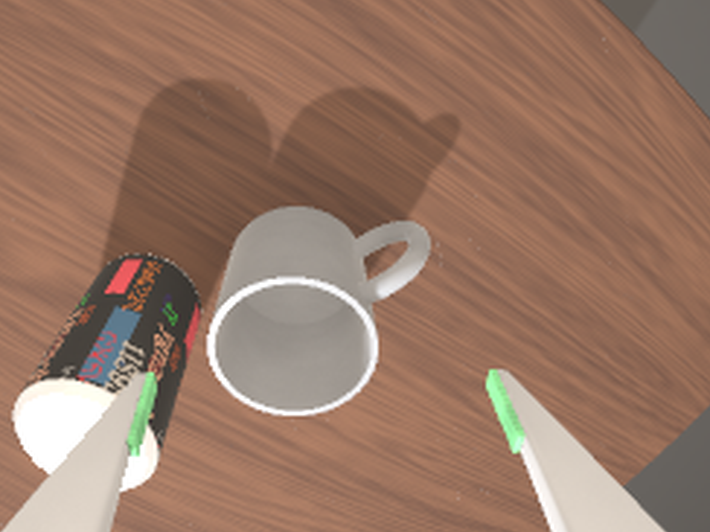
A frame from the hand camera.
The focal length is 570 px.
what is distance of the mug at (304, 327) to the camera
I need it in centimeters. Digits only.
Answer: 32.2
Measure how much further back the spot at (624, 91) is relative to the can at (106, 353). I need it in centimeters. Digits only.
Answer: 6.2
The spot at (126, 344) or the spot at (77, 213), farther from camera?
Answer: spot at (77, 213)
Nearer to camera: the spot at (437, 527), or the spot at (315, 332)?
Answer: spot at (315, 332)
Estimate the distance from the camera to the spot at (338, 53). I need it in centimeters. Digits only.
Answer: 26.2
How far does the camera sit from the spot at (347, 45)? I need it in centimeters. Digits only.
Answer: 26.0
